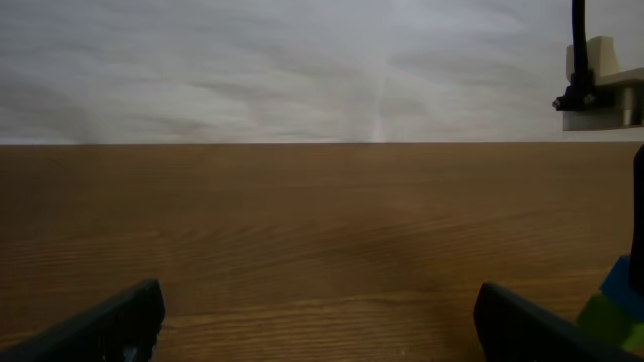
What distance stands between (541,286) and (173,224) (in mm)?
427

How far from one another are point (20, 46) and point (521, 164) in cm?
87.9

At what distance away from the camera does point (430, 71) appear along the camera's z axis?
0.625 meters

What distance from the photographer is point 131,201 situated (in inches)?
17.12

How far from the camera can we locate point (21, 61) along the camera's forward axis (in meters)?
0.498

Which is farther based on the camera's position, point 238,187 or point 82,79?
point 82,79

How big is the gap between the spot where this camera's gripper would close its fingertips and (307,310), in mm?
225

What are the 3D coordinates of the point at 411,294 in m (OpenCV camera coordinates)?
(0.098, 0.114, 0.330)

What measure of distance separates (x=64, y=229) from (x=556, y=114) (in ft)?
3.044

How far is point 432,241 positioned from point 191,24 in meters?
0.486

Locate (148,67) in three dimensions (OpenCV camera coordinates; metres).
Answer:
(-0.275, -0.189, 0.537)

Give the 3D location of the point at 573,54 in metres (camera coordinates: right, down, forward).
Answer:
(0.160, -0.079, 0.200)

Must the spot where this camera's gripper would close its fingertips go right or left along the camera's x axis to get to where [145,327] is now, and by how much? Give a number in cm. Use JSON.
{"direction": "left", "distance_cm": 4.8}

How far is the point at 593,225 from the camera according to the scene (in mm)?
465

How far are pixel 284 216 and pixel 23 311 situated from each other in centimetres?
26.9

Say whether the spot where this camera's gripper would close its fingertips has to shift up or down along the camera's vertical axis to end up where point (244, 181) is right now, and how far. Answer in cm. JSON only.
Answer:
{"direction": "up", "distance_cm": 3.6}

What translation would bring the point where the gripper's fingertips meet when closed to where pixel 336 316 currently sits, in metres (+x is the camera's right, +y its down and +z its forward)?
(0.020, 0.089, 0.204)

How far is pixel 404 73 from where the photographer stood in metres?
0.619

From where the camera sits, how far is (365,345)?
0.909 ft

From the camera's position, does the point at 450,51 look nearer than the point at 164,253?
No

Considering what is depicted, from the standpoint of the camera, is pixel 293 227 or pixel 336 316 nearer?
pixel 336 316

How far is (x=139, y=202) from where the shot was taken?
0.434 m

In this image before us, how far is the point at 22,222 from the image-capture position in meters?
0.380

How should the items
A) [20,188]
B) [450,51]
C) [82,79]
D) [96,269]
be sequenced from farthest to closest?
[450,51], [82,79], [20,188], [96,269]

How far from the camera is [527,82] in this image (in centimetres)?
67.2

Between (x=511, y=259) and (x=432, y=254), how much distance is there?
0.319ft

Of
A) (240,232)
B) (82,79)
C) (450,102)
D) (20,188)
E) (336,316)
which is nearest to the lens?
(336,316)
